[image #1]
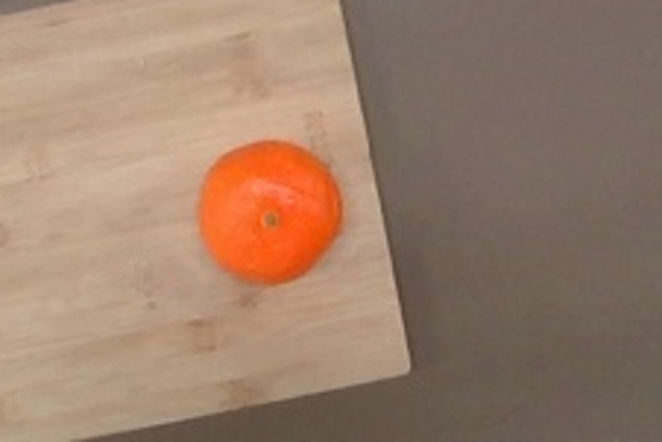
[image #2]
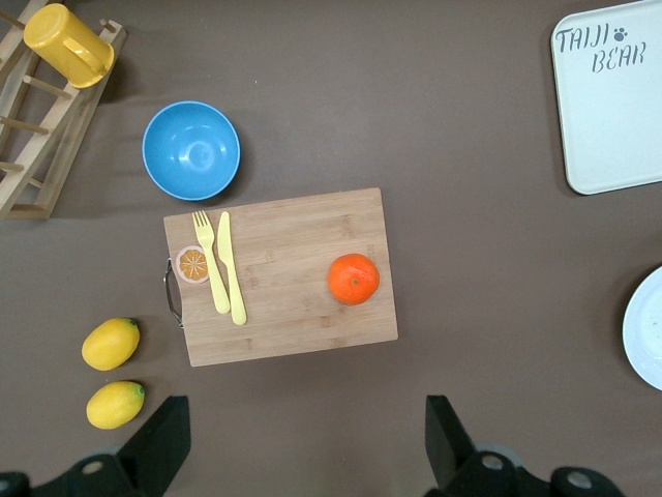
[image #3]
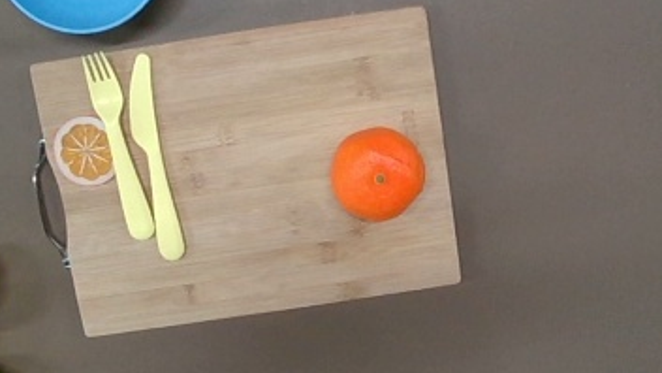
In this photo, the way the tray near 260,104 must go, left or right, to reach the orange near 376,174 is right.
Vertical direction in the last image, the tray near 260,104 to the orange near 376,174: down.
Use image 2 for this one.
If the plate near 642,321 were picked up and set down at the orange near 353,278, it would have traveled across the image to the left.
